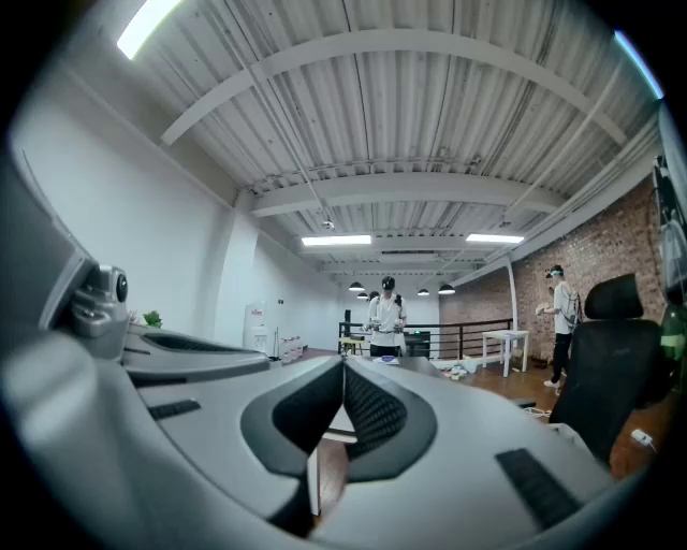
Operator: If you stretched a string from the surface at 286,306 straight to the surface at 331,211, how long would it be? (Unit: meters) Digits only.
Robot: 2.44
Operator: Could you tell me how far apart the surface at 384,303 and the surface at 278,348 really are? (Unit: meters) Digits only.
Robot: 2.64
Operator: Is the surface at 331,211 out past 1.9 meters from the camera?
Robot: yes
Operator: I want the one farther from the camera, the surface at 405,233 or the surface at 384,303.
Robot: surface at 405,233
Operator: Depth check: which is nearer the camera, the surface at 286,306 or the surface at 278,348?
Robot: surface at 278,348
Operator: What depth would a depth sensor at the camera report for the surface at 377,227? (Unit: meters) Digits only.
Robot: 3.36
Operator: Now find how far the surface at 486,251 is from the surface at 377,227. (Unit: meters) Digits only.
Robot: 3.39
Operator: Estimate the distance between the camera and the surface at 486,251. (Unit: meters) Digits only.
Robot: 3.68
